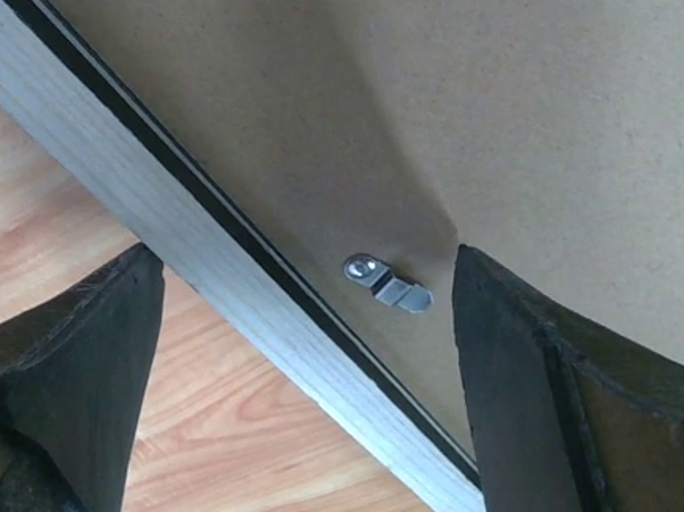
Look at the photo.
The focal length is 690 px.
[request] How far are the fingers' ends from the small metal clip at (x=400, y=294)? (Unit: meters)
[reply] 0.028 m
